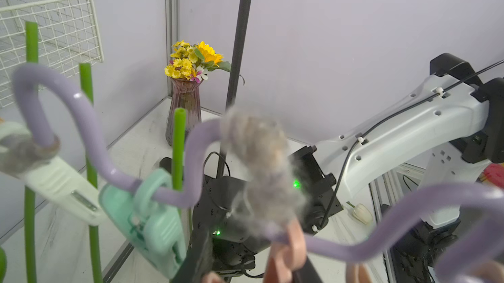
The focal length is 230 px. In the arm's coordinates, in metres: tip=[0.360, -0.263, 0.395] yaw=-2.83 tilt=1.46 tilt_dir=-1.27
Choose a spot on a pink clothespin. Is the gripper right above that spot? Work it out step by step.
Pink clothespin: at (280, 267)
Spot straight below the gripper: (248, 245)
Gap right in the picture ≈ 0.008 m
Gap up in the picture ≈ -0.015 m
Picture right, in the arm's axes = (cos(yaw), sin(yaw)) = (cos(-2.83), sin(-2.83)) = (-0.952, -0.307)
Picture up, in the arm's axes = (-sin(yaw), cos(yaw)) = (0.307, -0.952)
Move = gap right × picture right + gap up × picture up = 0.008 × (-0.952, -0.307) + (-0.015) × (0.307, -0.952) = (-0.012, 0.012) m
Target = tip + move = (0.360, -0.263) + (-0.012, 0.012) = (0.348, -0.251) m
Length of the move = √((-0.012)² + 0.012²) = 0.017 m
Lined up (within 0.02 m)? 0.017 < 0.02, so yes
